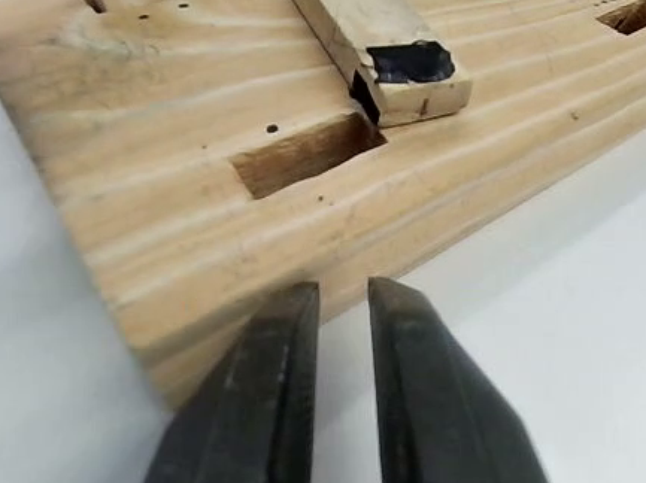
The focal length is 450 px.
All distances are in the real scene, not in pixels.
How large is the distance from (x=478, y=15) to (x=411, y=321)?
0.414ft

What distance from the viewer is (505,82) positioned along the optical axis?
0.424 feet

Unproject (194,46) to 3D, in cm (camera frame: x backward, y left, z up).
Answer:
(-13.5, 3.7, 5.7)

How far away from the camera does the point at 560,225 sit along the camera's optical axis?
0.471 ft

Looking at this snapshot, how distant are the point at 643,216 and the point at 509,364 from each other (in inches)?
3.14

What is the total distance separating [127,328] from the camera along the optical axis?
8.7cm

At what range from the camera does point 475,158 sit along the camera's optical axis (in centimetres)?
11.1

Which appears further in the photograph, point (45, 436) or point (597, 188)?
point (597, 188)

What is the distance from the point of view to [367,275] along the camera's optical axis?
111 mm

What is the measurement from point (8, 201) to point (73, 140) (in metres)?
0.06

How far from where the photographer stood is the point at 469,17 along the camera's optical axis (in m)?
0.15

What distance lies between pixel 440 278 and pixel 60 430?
0.10 m

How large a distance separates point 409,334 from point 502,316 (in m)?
0.06

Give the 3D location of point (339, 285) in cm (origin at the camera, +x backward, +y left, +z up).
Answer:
(-10.7, -0.4, -1.0)

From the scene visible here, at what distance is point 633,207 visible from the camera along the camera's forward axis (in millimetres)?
149

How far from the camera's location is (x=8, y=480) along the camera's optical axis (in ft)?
0.34

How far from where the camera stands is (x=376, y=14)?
0.428ft

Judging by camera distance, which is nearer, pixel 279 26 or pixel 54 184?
pixel 54 184

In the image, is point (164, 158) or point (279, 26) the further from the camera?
point (279, 26)

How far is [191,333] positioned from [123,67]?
0.08 metres

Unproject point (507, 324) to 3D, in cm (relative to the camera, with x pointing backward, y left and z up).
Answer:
(-12.2, -5.1, -2.3)
